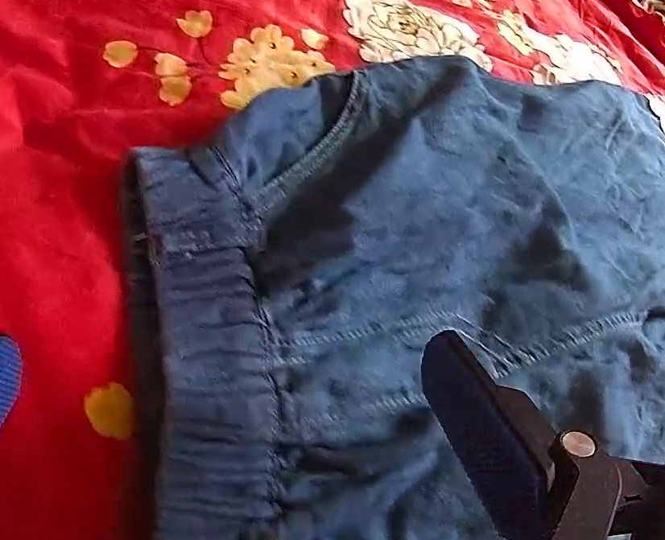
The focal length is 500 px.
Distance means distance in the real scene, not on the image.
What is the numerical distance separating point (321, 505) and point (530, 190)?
0.172 metres

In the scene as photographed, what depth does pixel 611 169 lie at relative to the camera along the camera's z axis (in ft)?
0.991

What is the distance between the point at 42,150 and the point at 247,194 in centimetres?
9.8

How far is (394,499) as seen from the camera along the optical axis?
146 millimetres

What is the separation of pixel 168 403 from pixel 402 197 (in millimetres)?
116

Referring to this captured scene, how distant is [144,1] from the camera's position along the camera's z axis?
0.223 m

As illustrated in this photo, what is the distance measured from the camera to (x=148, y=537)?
128mm

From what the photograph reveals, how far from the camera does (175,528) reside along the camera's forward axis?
0.118 m

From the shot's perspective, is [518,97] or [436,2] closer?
[518,97]

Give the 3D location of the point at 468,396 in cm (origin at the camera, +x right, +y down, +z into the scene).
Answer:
(2.9, 2.6, 9.8)

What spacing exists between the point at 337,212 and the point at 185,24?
14.3cm

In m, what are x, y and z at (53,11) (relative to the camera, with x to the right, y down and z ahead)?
(-0.144, -0.137, 0.206)

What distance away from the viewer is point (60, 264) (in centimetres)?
15.5

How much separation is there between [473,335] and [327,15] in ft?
0.672

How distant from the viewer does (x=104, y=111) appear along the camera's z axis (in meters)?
0.201

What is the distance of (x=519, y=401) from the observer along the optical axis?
0.300 ft

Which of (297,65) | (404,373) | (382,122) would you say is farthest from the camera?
(297,65)

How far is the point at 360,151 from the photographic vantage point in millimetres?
207

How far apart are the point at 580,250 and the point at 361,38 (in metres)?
0.175

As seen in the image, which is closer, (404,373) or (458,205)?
(404,373)

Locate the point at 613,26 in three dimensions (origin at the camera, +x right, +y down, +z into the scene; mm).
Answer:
(366, -272, 486)

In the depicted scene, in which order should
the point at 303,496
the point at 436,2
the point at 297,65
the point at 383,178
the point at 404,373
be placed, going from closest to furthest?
the point at 303,496 → the point at 404,373 → the point at 383,178 → the point at 297,65 → the point at 436,2
